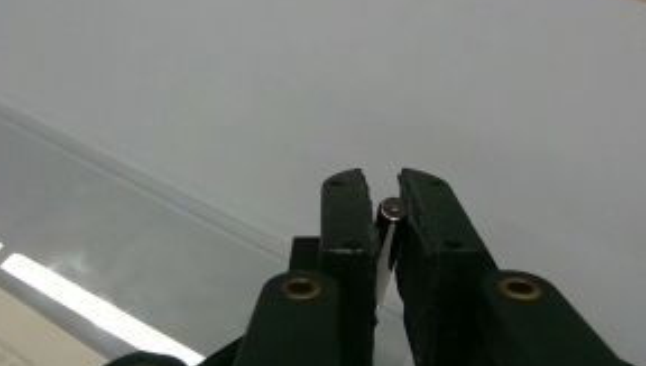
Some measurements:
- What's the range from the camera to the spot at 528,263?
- 16.1 centimetres, roughly.
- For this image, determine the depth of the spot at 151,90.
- 20.1 centimetres or so.
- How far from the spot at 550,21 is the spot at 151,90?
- They're about 19.8 centimetres apart.
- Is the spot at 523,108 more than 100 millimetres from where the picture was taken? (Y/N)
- Y
